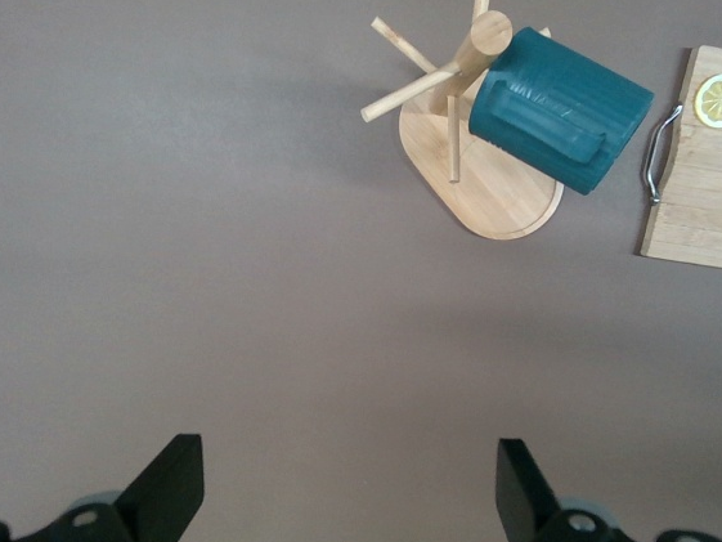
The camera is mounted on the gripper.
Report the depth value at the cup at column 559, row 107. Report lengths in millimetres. 304 millimetres
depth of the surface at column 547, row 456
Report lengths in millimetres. 644 millimetres
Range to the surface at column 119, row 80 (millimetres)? 580 millimetres
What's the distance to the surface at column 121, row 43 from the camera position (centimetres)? 57.3 centimetres
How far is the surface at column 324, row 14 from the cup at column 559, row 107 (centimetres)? 35.5 centimetres
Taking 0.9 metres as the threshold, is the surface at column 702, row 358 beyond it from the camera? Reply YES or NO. NO
